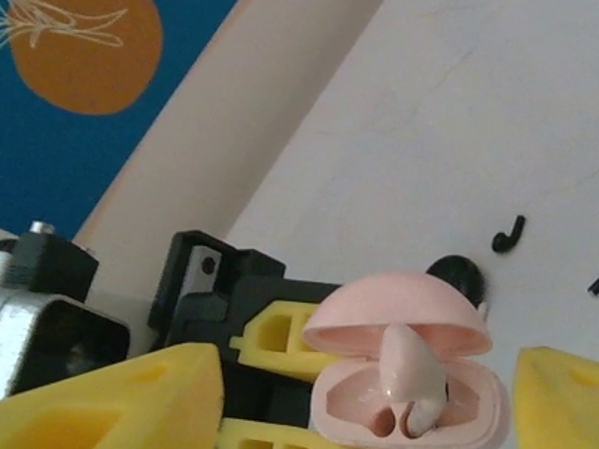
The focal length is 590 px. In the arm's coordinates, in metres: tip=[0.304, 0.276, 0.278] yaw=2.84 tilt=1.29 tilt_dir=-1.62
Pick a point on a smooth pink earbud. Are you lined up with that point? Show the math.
Smooth pink earbud: pixel (413, 378)
Where the gripper would land if lowered straight down: (497, 435)
Error right in the image ≈ -0.009 m
Error up in the image ≈ 0.010 m
Image right, in the arm's axes = (cos(yaw), sin(yaw)) = (cos(2.84), sin(2.84)) = (-0.955, 0.297)
Image up, in the arm's axes = (-sin(yaw), cos(yaw)) = (-0.297, -0.955)
Move = error right × image right + error up × image up = -0.009 × (-0.955, 0.297) + 0.010 × (-0.297, -0.955) = (0.006, -0.012) m
Goal = tip + move = (0.304, 0.276) + (0.006, -0.012) = (0.310, 0.264) m
Length of the move = √(0.006² + (-0.012)²) = 0.013 m
Lined up (within 0.02 m)? 0.013 < 0.02, so yes
